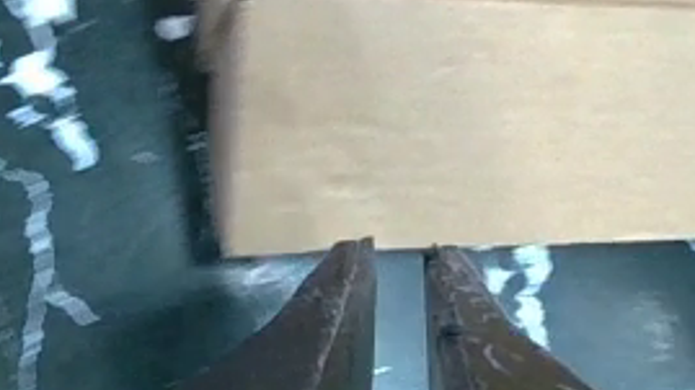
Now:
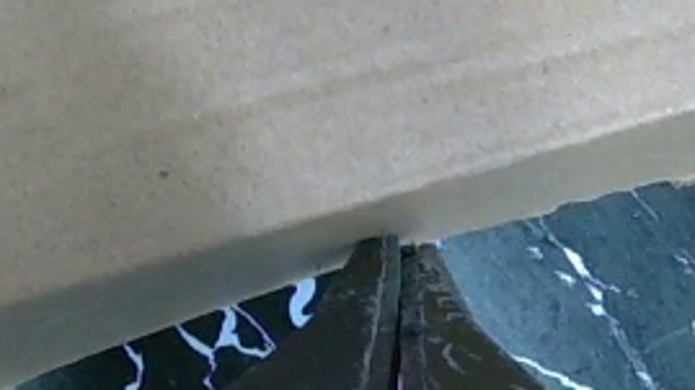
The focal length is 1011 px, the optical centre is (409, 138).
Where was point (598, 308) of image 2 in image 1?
out of view
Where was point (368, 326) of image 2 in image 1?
on the gripper
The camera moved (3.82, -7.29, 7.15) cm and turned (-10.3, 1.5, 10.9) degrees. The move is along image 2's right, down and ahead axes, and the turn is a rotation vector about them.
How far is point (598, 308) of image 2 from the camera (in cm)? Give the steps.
Match in image 1: out of view, so can't triangulate
Estimated depth ≈ 17.9 cm
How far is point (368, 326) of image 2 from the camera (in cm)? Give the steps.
Match in image 1: it moves with the camera, so can't triangulate
Estimated depth ≈ 10.8 cm
